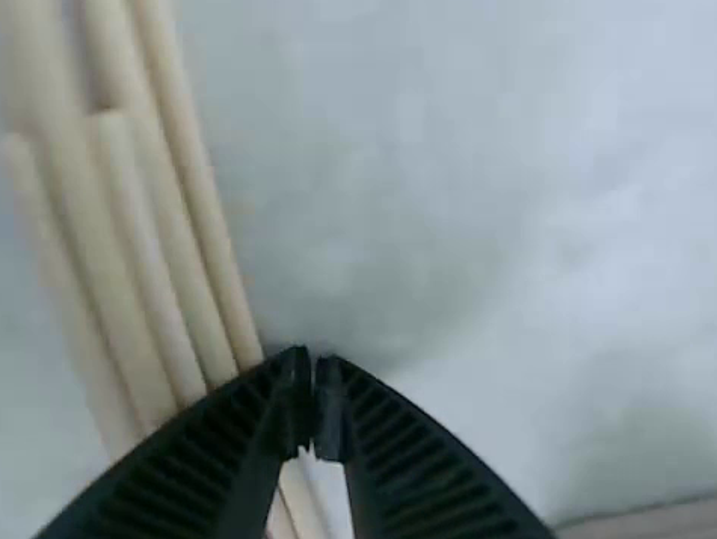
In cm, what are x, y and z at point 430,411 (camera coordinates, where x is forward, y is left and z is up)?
(13.8, -1.4, -2.8)

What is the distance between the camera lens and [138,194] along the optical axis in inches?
4.23

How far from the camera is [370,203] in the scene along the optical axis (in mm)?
119

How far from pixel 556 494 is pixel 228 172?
0.096m

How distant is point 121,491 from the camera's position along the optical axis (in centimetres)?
9.1

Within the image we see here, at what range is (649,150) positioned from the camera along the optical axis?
0.119 metres

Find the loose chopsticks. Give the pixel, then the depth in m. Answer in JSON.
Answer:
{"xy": [103, 227], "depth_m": 0.108}

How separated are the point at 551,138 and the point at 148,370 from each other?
0.261 ft

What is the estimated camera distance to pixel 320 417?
0.396ft

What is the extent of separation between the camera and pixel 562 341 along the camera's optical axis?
0.133 metres

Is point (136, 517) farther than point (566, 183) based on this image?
No

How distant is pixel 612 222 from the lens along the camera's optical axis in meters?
0.124

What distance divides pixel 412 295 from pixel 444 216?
0.053ft

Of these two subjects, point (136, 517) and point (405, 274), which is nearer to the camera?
point (136, 517)

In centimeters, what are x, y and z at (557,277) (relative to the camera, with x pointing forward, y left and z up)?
(12.7, -3.6, -0.1)

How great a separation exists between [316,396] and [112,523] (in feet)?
0.147

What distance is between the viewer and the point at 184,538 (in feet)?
0.283
